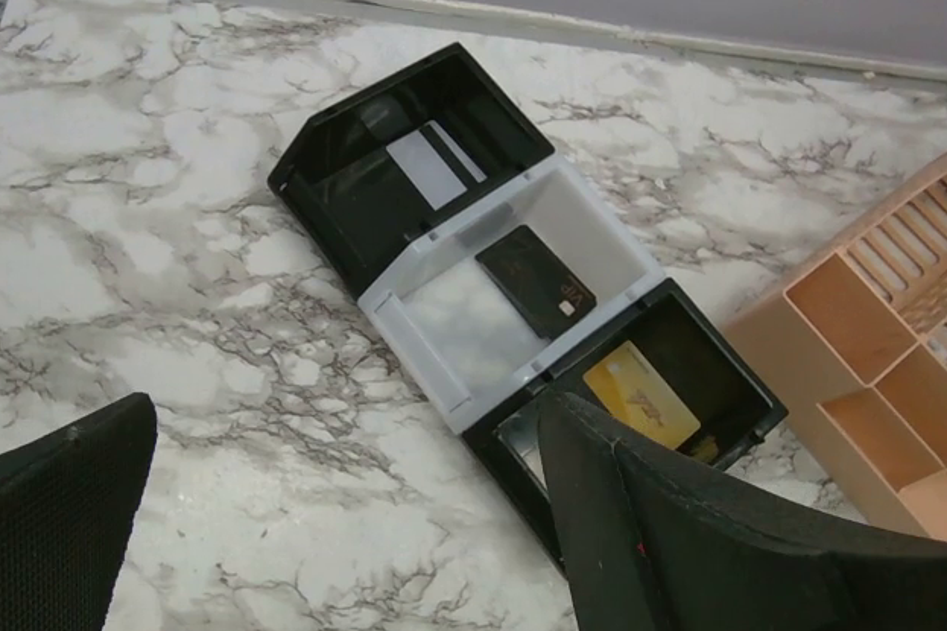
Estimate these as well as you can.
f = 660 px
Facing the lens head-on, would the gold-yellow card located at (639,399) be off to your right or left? left
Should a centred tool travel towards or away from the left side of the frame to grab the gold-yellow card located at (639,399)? away from
